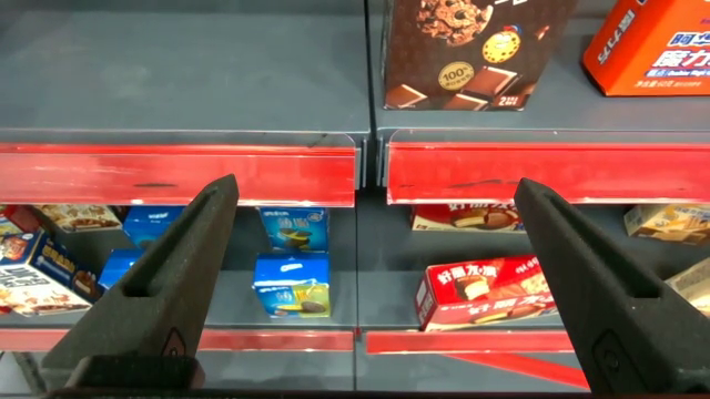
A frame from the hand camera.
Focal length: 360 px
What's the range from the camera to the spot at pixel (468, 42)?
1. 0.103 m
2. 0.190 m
2. 0.190 m
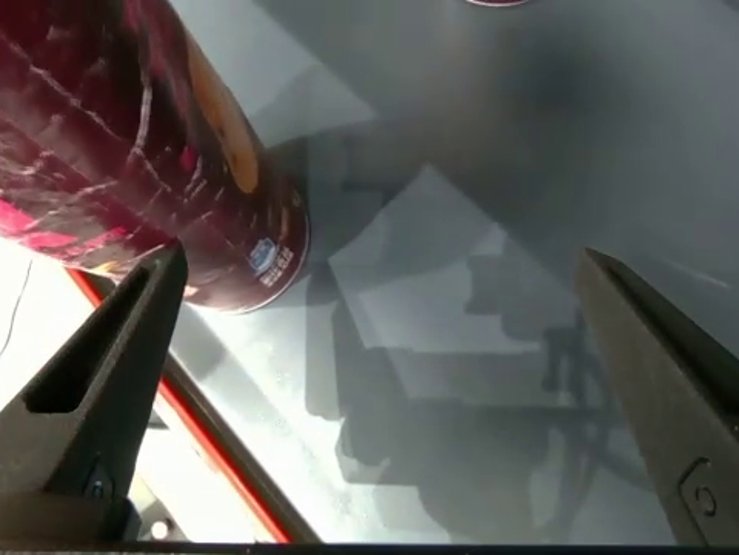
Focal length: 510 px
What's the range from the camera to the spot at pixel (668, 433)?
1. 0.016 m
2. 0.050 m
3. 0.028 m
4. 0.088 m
4. 0.088 m
